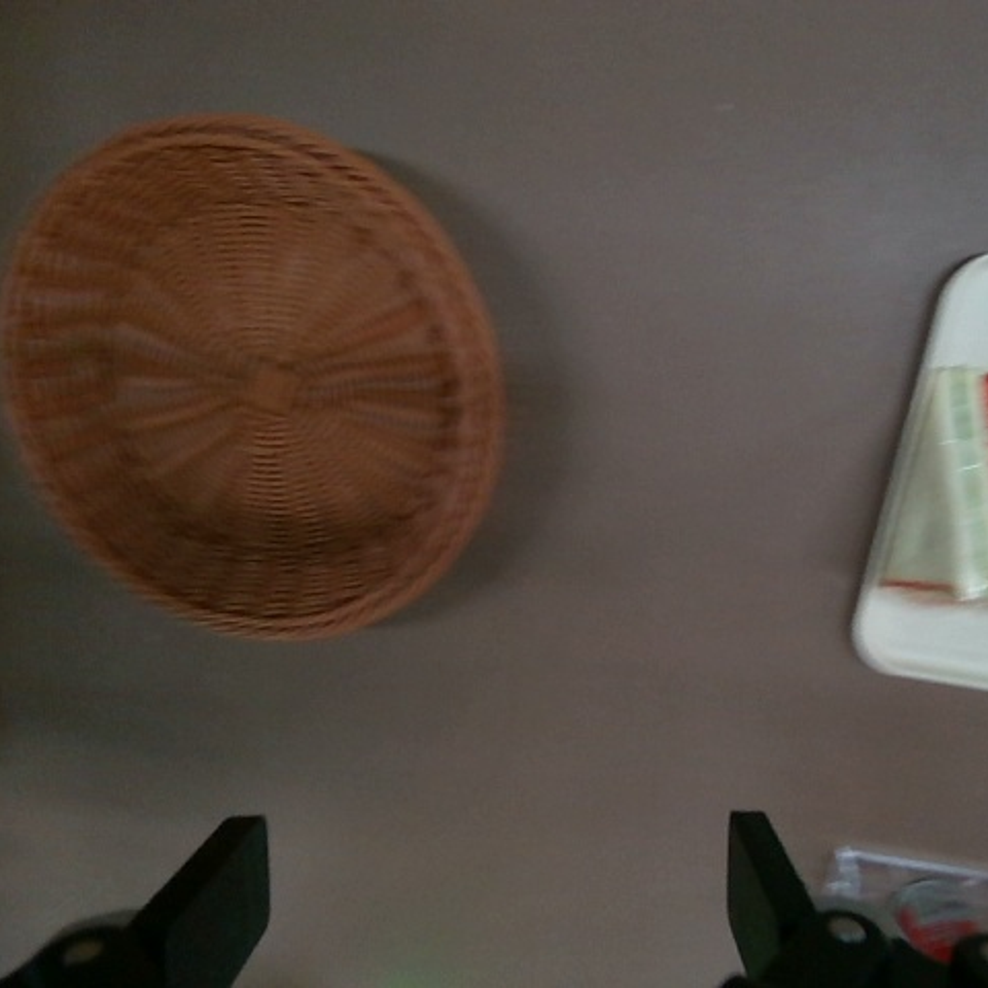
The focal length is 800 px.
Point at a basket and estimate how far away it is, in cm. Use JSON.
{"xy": [256, 392], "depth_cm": 48.8}
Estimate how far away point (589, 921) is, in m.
0.59
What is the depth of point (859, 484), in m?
0.50
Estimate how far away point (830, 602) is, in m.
0.52
